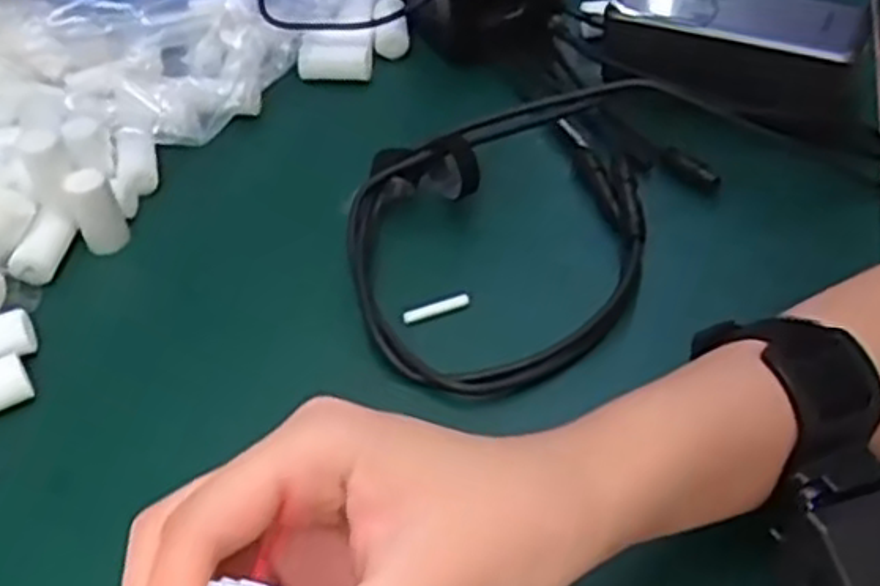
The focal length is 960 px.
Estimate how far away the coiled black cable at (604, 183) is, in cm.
45.3
